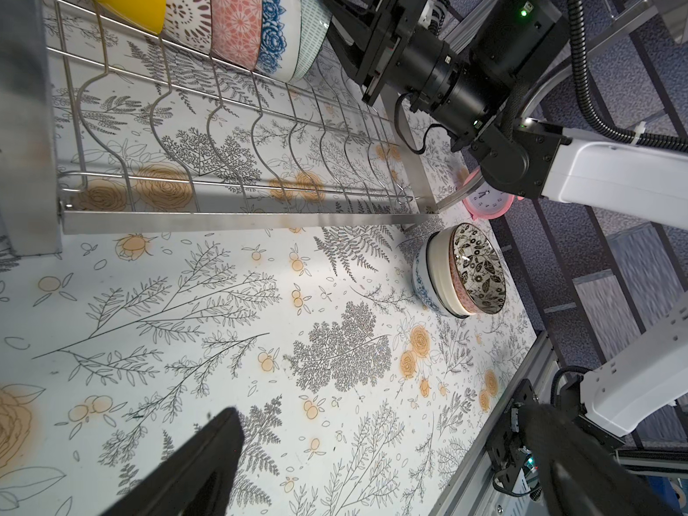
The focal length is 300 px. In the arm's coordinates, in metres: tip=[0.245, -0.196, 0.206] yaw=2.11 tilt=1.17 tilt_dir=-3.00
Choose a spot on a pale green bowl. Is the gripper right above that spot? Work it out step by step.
Pale green bowl: pixel (311, 39)
Going straight down, the gripper lands at: (207, 433)
Gap right in the image ~ -0.027 m, ignoring height (the point only appears right of the landing spot because of the viewpoint)
Gap up in the image ~ 0.297 m
Image right, in the arm's axes = (cos(yaw), sin(yaw)) = (cos(2.11), sin(2.11)) = (-0.513, 0.858)
Image up, in the arm's axes = (-sin(yaw), cos(yaw)) = (-0.858, -0.513)
Move = gap right * image right + gap up * image up = -0.027 * (-0.513, 0.858) + 0.297 * (-0.858, -0.513) = (-0.241, -0.176) m
New position = tip + move = (0.245, -0.196) + (-0.241, -0.176) = (0.004, -0.372) m
Length of the move = sqrt((-0.241)**2 + (-0.176)**2) = 0.298 m
Lined up (within 0.02 m)? 0.298 >= 0.02, so no
